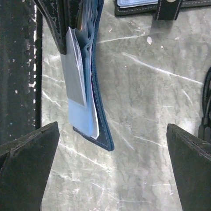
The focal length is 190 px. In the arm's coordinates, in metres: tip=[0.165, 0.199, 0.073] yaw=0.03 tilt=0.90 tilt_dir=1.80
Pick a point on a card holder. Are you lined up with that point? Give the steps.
Card holder: at (93, 88)
Spot straight below the gripper: (111, 128)
Gap right in the image ≈ -0.008 m
Gap up in the image ≈ 0.029 m
Image right, in the arm's axes = (cos(yaw), sin(yaw)) = (cos(0.03), sin(0.03)) = (1.000, 0.030)
Image up, in the arm's axes = (-sin(yaw), cos(yaw)) = (-0.030, 1.000)
Move = gap right × image right + gap up × image up = -0.008 × (1.000, 0.030) + 0.029 × (-0.030, 1.000) = (-0.009, 0.029) m
Goal = tip + move = (0.165, 0.199) + (-0.009, 0.029) = (0.156, 0.228) m
Length of the move = √((-0.009)² + 0.029²) = 0.030 m
Lined up (within 0.02 m)? 0.030 ≥ 0.02, so no
